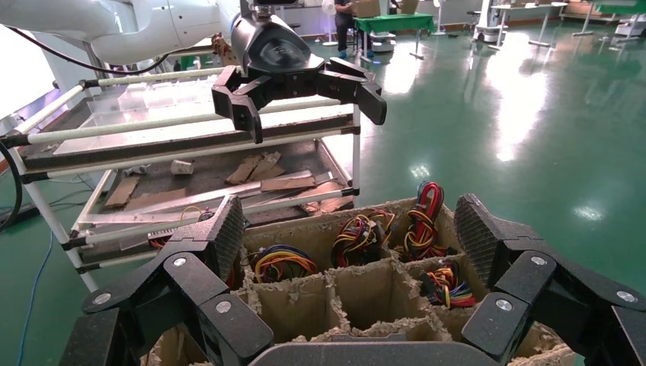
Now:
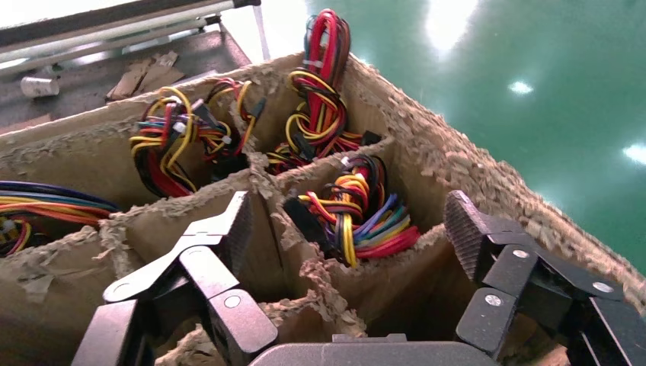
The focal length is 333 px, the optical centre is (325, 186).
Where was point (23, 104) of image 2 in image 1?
[168, 178]
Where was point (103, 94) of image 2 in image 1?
[223, 178]
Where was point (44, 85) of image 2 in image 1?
[186, 166]
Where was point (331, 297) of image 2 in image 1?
[436, 320]
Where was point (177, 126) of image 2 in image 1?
[364, 233]
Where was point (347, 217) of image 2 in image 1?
[446, 285]
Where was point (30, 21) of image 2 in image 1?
[213, 135]
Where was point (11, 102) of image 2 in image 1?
[160, 175]
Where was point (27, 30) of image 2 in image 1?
[210, 139]
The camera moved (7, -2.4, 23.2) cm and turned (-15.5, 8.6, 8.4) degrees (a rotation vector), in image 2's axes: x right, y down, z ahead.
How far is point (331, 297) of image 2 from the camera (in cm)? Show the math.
In image 1: (436, 320)
Lens distortion: small
With the camera's turn undone = (436, 320) rotated by (15.5, -8.6, -8.4) degrees = (388, 208)
Disparity in y = 208 - 297 = -89 px
Pixels from centre = 208 - 186 = 22 px
Depth = (focal length * move down - pixels from centre * move ahead) / disparity = (333 * (-2.4) - 22 * 23.2) / (-89) = (-799.2 - 510.4) / (-89) = -1309.6 / (-89) = 14.7 cm
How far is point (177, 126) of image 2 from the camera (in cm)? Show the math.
In image 1: (364, 233)
Lens distortion: small
With the camera's turn undone = (364, 233) rotated by (15.5, -8.6, -8.4) degrees = (313, 140)
Disparity in x = 313 - 177 = 136 px
Pixels from centre = 313 - 325 = -12 px
Depth = (focal length * move right - pixels from centre * move ahead) / disparity = (333 * 7 - (-12) * 23.2) / 136 = (2331 - (-278.4)) / 136 = 2609.4 / 136 = 19.2 cm
